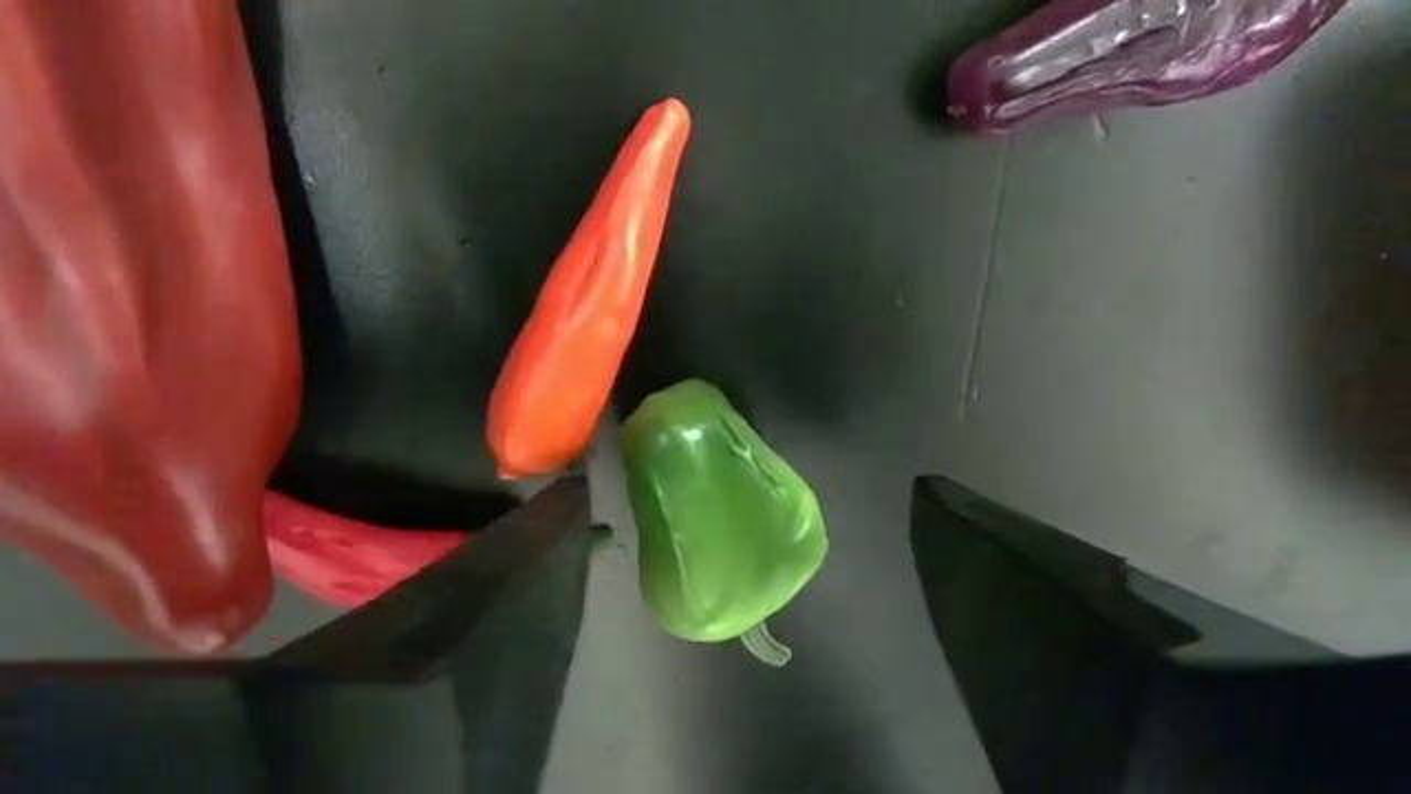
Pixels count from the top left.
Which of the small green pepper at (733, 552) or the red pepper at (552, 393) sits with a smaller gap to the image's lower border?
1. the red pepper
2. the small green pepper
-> 2
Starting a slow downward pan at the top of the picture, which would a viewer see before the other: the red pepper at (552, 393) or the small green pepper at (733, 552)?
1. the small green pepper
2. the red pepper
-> 2
